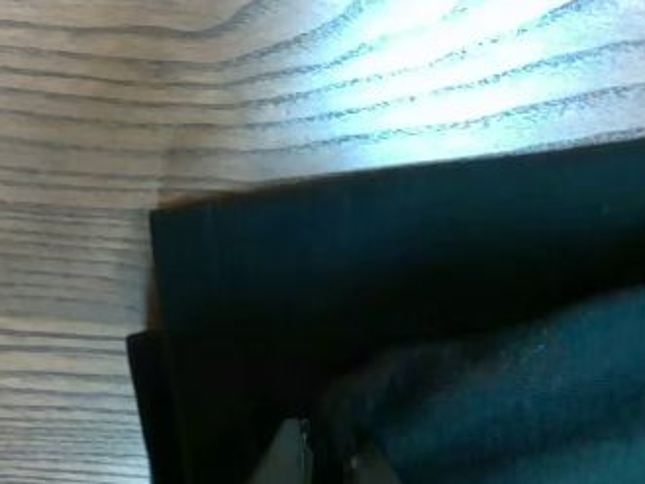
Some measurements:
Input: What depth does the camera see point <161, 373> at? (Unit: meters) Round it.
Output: 0.22 meters.
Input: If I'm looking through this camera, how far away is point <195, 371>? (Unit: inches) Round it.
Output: Depth: 9 inches.
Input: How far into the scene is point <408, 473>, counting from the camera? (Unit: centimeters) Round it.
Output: It's about 22 centimeters away.
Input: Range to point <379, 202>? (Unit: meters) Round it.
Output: Depth: 0.21 meters.
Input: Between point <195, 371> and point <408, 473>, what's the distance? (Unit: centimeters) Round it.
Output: approx 8 centimeters
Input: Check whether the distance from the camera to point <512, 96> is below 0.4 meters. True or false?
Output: true
